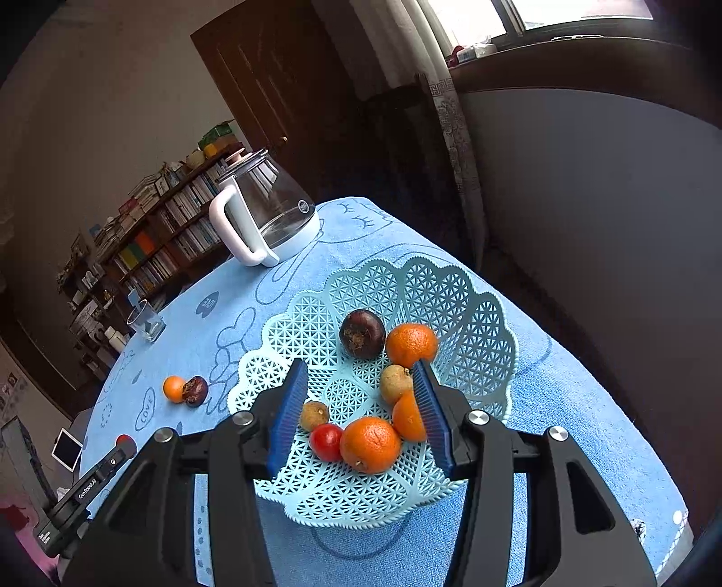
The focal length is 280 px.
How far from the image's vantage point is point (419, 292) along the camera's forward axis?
231 millimetres

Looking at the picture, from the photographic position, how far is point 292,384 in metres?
0.099

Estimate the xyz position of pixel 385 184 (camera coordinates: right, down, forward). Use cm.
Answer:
(14.6, -60.5, 141.7)

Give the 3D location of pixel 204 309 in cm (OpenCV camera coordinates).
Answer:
(-28.8, 2.6, 46.4)

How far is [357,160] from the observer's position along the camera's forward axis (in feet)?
5.592

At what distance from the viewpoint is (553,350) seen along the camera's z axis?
17.0cm

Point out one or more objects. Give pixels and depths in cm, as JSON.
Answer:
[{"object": "tomato", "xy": [326, 441], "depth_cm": 17.1}, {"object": "dark fruit", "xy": [362, 333], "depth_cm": 22.6}]

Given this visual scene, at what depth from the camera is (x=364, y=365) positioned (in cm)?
23.5

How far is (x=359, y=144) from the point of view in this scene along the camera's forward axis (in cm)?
163.9

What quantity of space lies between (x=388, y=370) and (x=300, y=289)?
0.688 feet

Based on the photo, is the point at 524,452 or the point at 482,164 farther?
the point at 482,164

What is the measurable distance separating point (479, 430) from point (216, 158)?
183.5 cm

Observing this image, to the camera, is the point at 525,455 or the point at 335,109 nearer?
the point at 525,455

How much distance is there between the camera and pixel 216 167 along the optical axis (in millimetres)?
1461

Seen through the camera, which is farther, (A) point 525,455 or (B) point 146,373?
(B) point 146,373

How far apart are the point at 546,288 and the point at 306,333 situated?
3.060ft

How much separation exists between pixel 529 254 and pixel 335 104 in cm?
144.7

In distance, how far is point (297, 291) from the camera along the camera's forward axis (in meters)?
0.364
